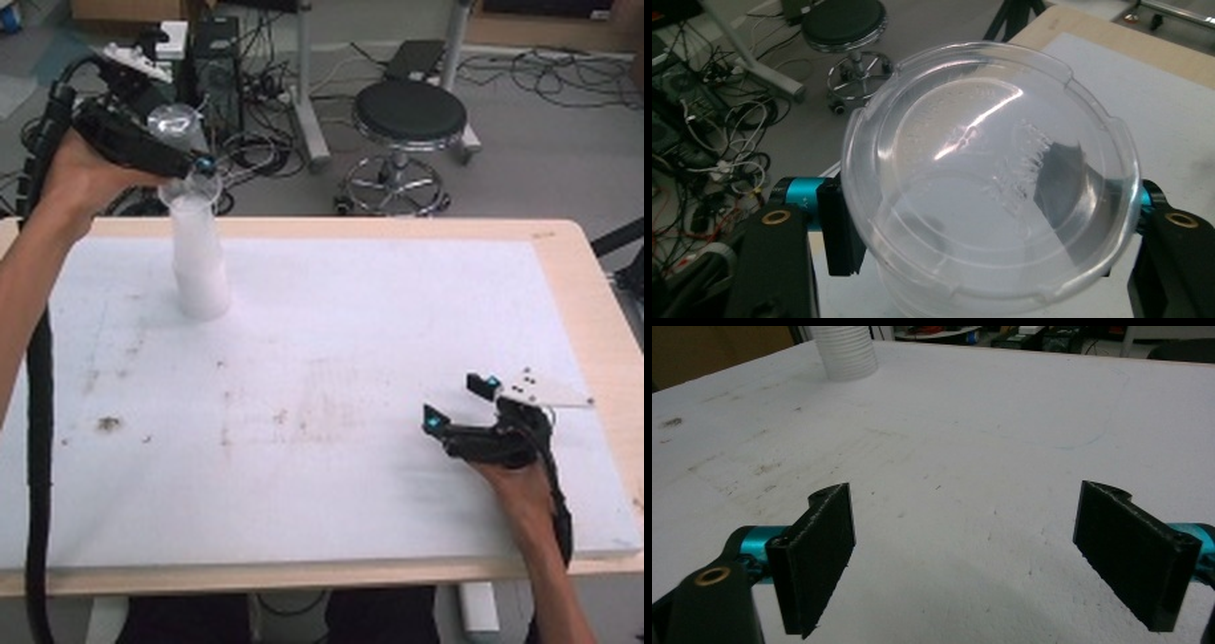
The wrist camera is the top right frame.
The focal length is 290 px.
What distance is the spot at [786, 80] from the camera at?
1435 mm

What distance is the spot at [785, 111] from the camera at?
1399 mm

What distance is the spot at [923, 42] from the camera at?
1586 mm

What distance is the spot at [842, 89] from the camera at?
1327 mm

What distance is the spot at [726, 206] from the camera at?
1126 mm

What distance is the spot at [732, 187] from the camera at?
1167 mm

